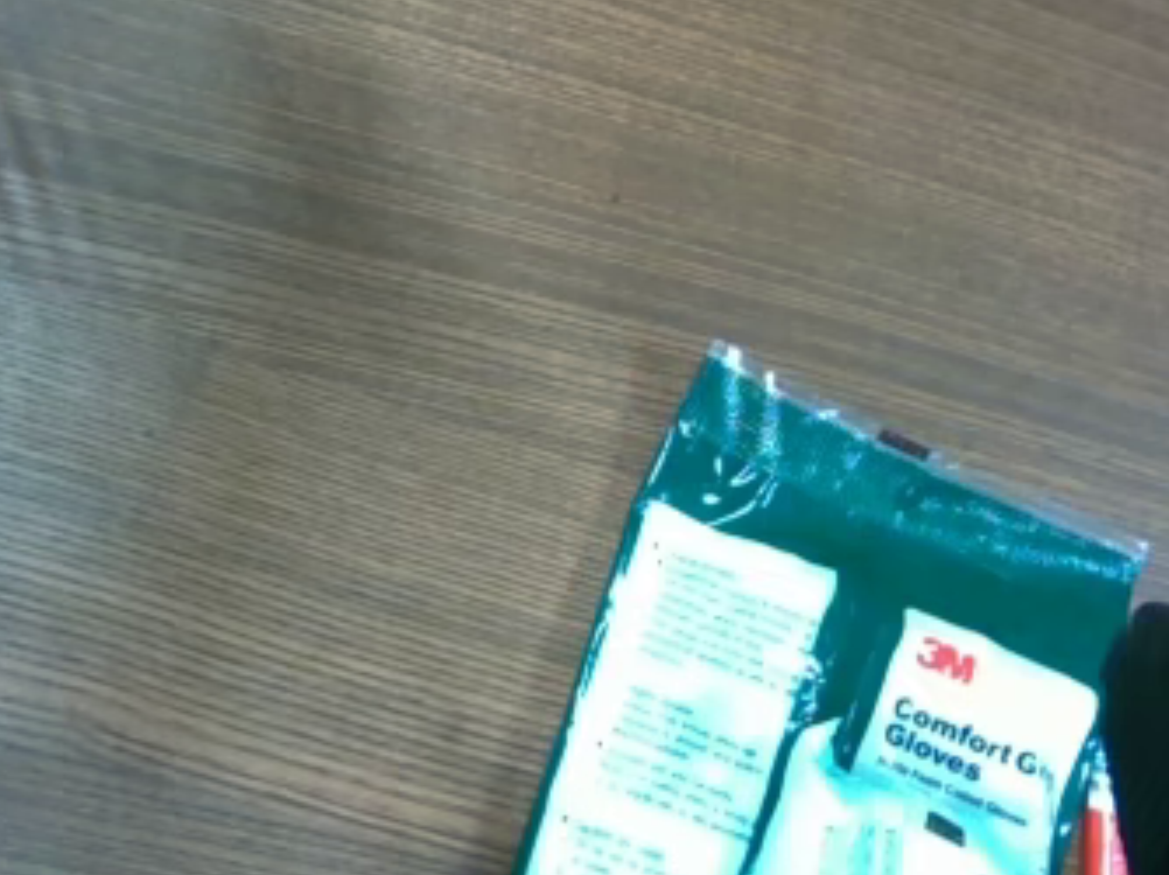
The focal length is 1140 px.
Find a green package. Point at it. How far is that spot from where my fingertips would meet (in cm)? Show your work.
Where the fingertips would meet: pixel (502, 678), depth ≈ 9.5 cm
Green package: pixel (827, 740), depth ≈ 28.1 cm
Ahead = object depth − fingertip depth = 28.1 − 9.5 = 18.6 cm
Right of the fingertips ≈ 7.9 cm
Down from the fingertips ≈ 8.1 cm
Total distance = √(ahead² + right² + down²) = √(18.6² + 7.9² + 8.1²) = 21.8 cm
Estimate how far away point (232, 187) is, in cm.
31.1
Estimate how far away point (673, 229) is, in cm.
32.9
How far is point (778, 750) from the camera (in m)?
0.279
